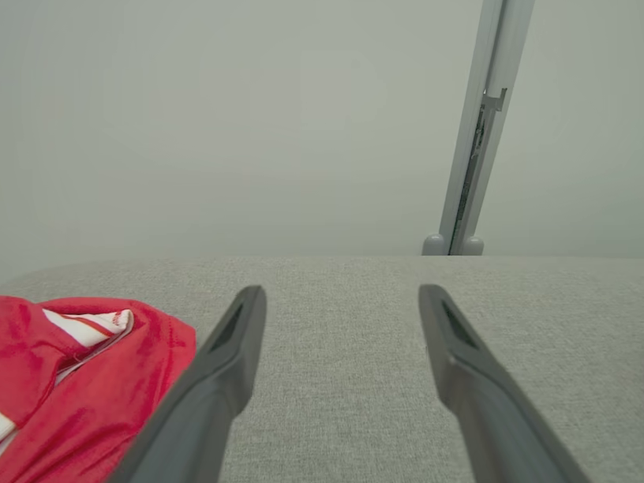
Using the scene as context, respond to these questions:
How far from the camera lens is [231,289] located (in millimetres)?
343

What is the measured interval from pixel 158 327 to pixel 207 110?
1.524 ft

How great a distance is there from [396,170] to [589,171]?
0.353 meters

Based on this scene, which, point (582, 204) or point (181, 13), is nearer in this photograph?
point (181, 13)

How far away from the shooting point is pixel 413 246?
2.443 feet

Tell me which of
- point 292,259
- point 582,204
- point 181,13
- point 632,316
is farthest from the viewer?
point 582,204

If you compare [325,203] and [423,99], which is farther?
[325,203]

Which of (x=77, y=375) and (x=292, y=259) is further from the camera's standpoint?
(x=292, y=259)

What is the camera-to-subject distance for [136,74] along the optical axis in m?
0.605

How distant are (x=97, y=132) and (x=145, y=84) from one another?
0.115 m

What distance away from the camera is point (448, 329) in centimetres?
8.3

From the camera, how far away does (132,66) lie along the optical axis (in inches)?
23.65

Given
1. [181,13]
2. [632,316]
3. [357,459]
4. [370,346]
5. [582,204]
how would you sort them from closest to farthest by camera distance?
[357,459] < [370,346] < [632,316] < [181,13] < [582,204]

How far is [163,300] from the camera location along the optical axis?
1.071 feet

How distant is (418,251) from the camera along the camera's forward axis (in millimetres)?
751

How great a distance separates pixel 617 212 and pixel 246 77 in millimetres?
715

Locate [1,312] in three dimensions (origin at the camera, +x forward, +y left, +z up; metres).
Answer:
(0.237, 0.191, -0.042)

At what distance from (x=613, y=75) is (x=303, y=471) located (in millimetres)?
735

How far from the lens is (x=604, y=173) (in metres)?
0.668

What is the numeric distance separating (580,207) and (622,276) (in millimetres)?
389

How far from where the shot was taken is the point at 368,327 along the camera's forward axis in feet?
0.943

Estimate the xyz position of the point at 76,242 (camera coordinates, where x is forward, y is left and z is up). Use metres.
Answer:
(0.731, 0.445, -0.003)

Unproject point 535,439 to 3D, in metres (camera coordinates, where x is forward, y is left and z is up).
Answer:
(0.057, -0.034, -0.032)
